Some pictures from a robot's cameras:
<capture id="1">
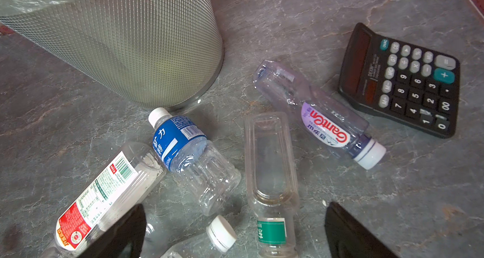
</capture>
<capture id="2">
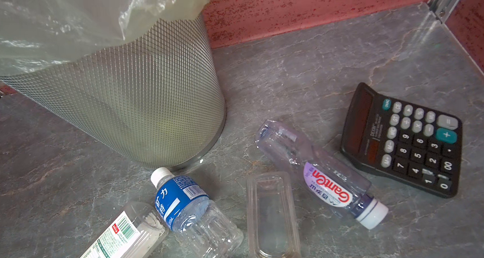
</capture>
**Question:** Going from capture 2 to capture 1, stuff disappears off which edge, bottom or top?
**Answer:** top

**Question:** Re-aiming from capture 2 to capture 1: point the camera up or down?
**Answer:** down

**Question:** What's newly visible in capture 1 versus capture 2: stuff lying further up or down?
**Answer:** down

